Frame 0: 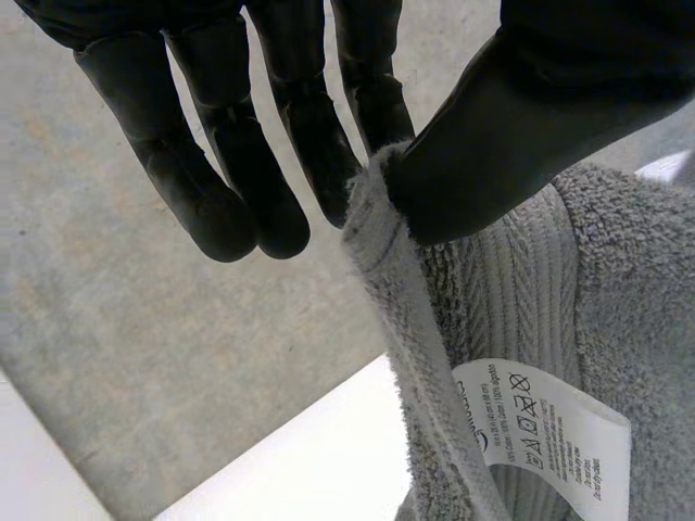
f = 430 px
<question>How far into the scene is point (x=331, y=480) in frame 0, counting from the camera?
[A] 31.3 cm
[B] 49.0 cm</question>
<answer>B</answer>
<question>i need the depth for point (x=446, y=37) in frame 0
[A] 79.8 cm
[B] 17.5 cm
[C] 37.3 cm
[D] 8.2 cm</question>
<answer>A</answer>
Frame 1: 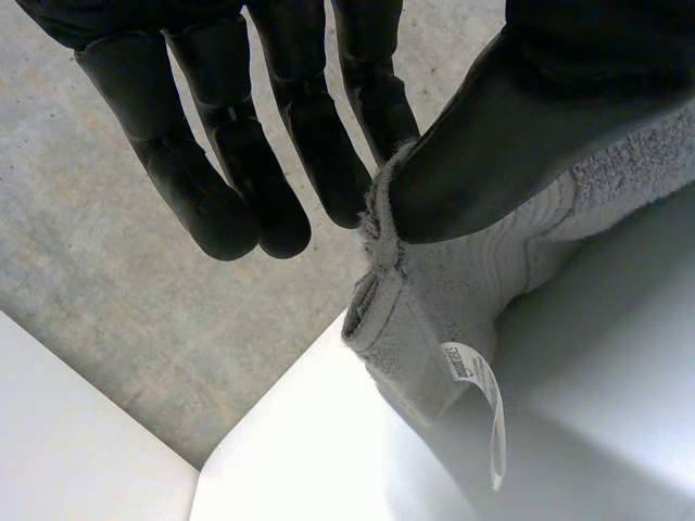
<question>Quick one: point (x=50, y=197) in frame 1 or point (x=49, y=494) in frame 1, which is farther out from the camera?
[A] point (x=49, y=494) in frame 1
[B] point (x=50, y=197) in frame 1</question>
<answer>B</answer>
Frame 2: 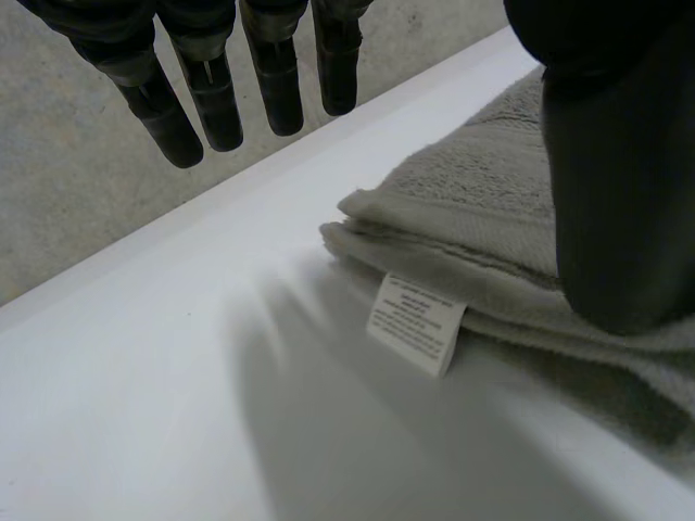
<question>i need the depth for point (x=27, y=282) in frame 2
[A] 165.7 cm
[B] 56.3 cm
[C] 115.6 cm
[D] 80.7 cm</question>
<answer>B</answer>
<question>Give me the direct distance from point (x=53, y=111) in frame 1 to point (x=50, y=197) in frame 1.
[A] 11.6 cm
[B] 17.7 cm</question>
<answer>A</answer>
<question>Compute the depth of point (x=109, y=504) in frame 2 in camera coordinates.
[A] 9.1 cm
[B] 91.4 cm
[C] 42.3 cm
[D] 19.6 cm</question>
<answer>D</answer>
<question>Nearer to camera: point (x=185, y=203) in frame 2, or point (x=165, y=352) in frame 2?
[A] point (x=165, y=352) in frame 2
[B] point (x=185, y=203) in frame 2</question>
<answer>A</answer>
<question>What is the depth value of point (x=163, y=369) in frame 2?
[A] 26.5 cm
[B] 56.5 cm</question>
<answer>A</answer>
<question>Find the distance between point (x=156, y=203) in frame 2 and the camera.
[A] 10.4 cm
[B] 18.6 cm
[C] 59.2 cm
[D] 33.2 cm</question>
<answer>C</answer>
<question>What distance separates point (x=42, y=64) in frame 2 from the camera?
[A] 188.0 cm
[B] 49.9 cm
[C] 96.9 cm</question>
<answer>B</answer>
